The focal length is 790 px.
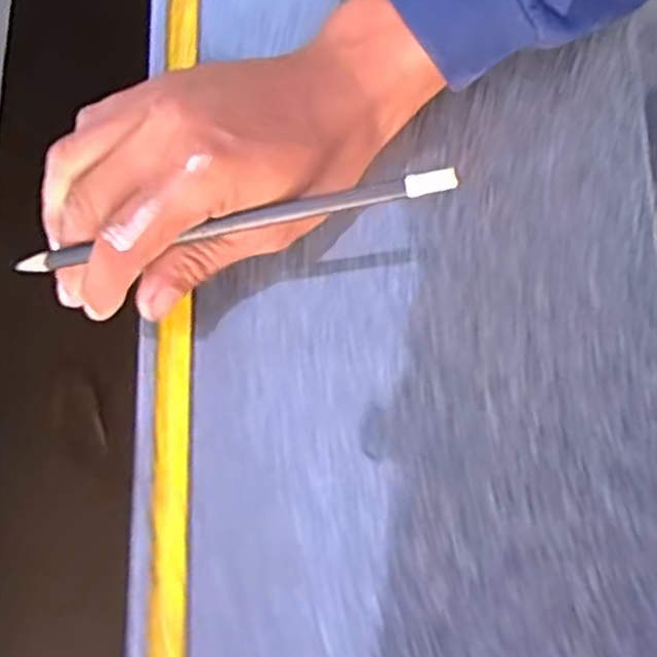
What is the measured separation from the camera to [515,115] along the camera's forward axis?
341 mm

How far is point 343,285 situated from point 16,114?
0.351 m

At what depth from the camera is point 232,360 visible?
1.117 feet

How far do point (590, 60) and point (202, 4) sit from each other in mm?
182

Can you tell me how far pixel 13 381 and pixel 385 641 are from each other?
39.0cm

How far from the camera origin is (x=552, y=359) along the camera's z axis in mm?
327

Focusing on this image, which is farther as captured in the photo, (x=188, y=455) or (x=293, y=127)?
(x=188, y=455)

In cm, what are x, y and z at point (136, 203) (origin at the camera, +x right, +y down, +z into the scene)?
(-6.8, -4.5, 28.0)

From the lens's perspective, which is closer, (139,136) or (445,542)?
(139,136)

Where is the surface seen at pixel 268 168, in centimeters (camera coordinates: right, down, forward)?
(-2.2, -5.9, 28.5)

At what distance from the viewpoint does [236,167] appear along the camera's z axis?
0.277 m

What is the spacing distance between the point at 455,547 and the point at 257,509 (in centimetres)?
8.0

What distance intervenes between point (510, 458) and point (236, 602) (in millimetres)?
122

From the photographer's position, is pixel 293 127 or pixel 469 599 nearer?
pixel 293 127

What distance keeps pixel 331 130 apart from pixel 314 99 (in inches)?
0.56

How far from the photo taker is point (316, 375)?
1.100ft

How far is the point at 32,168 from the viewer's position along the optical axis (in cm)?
58.8

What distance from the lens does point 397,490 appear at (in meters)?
0.328

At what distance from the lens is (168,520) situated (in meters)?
0.333

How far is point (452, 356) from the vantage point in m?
0.333

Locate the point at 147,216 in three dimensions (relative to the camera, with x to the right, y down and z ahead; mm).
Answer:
(-63, -40, 278)
